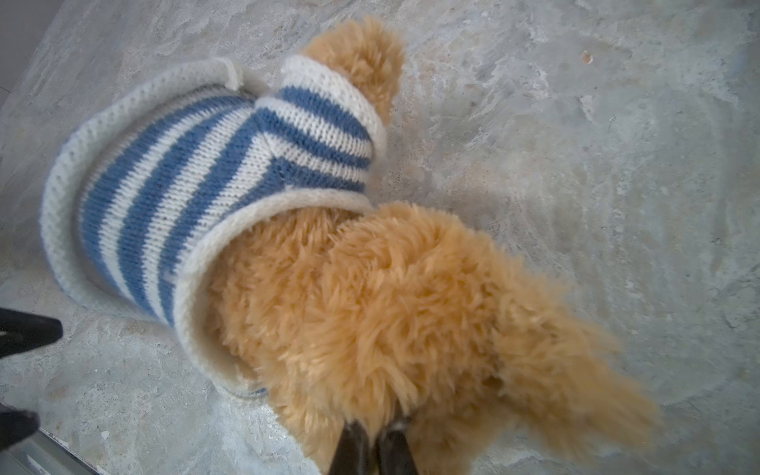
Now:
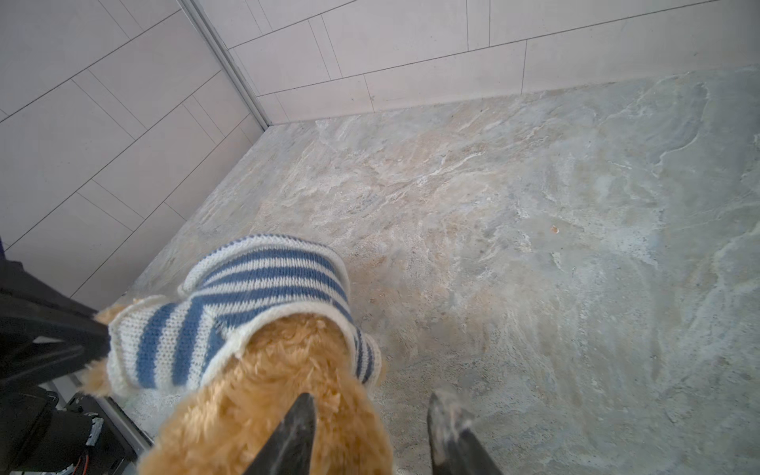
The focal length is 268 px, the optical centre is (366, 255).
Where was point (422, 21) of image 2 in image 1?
out of view
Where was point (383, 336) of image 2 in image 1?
hidden
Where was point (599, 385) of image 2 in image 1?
[636, 286]
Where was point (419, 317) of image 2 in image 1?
hidden
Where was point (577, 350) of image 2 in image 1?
[607, 241]
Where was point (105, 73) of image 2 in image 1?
out of view
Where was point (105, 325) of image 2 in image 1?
moved
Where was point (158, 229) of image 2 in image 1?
out of view
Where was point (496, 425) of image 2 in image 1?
hidden
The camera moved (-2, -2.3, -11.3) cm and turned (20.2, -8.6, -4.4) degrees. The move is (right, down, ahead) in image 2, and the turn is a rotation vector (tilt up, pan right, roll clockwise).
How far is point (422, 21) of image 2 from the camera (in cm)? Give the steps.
In image 1: out of view, so can't triangulate
Estimated depth: about 50.5 cm
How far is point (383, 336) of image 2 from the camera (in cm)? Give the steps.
In image 1: hidden, so can't triangulate
Estimated depth: about 32.5 cm
